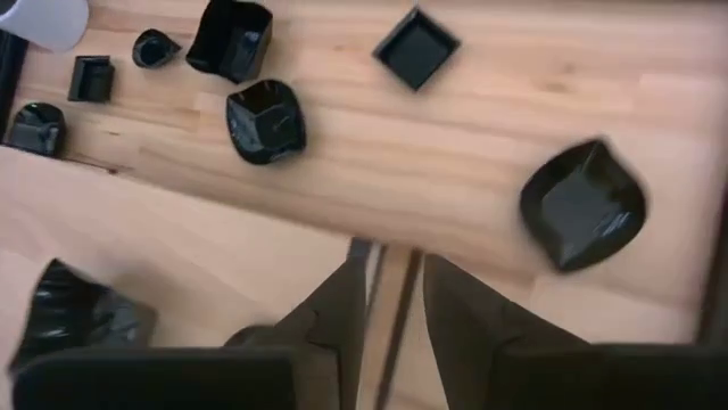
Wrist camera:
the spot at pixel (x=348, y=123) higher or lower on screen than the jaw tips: higher
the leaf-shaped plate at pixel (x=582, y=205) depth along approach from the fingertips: 180 mm
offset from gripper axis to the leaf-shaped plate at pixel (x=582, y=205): right 167 mm / down 46 mm
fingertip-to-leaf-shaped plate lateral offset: right 167 mm
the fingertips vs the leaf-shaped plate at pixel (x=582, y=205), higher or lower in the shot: lower
